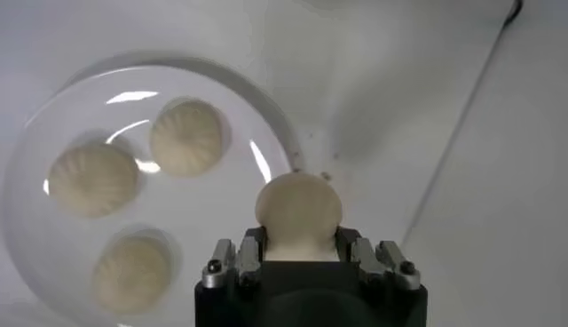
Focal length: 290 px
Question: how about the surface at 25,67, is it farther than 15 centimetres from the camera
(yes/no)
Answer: Yes.

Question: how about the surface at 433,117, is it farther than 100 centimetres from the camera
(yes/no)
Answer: No.

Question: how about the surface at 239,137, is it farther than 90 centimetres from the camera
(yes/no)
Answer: No.

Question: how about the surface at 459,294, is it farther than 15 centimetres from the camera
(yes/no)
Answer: Yes.

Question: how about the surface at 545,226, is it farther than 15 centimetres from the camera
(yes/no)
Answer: Yes.

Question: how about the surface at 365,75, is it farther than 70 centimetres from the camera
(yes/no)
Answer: No.

